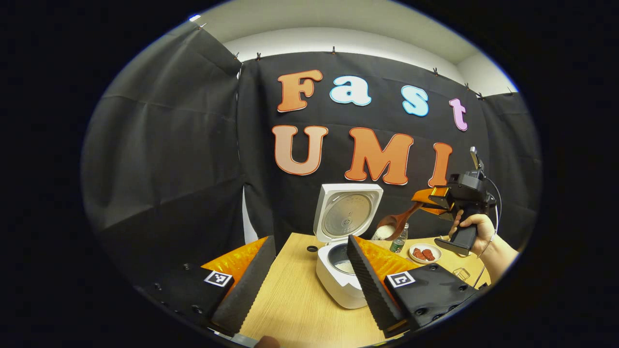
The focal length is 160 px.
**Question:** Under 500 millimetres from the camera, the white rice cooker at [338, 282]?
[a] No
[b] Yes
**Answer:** b

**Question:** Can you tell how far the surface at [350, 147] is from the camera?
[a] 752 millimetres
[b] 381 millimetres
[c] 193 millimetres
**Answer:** a

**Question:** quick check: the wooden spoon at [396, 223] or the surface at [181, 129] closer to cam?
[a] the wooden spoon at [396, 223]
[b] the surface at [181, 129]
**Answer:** a

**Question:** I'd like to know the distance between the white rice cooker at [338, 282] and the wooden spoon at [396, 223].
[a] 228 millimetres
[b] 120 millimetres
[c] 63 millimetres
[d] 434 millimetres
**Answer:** a

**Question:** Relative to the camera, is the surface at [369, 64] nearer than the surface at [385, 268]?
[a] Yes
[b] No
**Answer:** b

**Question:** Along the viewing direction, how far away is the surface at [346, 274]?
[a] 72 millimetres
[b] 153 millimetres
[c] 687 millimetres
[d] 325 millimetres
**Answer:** d

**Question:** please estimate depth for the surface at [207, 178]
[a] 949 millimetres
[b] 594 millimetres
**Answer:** b

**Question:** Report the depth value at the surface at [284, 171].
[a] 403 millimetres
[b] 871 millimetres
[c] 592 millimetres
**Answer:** b

